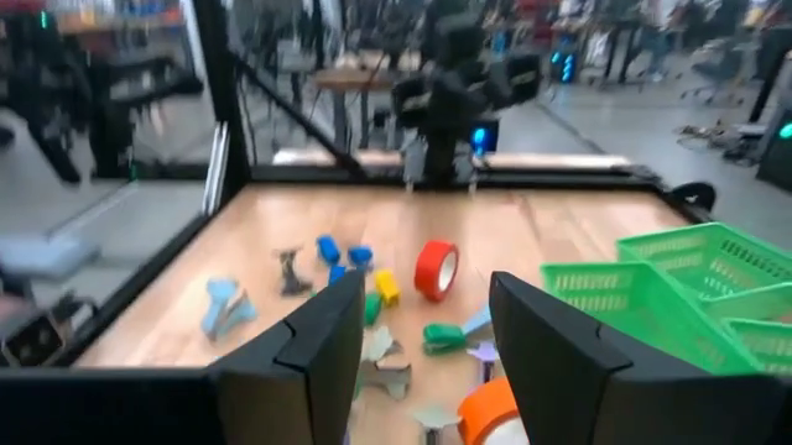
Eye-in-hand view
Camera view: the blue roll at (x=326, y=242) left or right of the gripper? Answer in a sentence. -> To reach the blue roll at (x=326, y=242), the hand has to go left.
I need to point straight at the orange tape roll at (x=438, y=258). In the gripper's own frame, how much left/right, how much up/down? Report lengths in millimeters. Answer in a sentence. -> The sideways and vertical offset from the gripper's axis to the orange tape roll at (x=438, y=258) is 34 mm right and 124 mm down.
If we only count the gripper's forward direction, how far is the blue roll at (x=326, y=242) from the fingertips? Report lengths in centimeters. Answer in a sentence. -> Depth-wise, along the approach, the blue roll at (x=326, y=242) lies in front of the fingers by 36.5 cm.
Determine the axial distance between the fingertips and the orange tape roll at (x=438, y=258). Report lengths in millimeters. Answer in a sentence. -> Ignoring sideways offset, the orange tape roll at (x=438, y=258) is ahead of the fingertips along the approach axis by 277 mm.
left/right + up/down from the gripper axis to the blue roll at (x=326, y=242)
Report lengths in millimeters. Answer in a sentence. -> To center the blue roll at (x=326, y=242) on the tool axis, the gripper moves 97 mm left and 144 mm down.
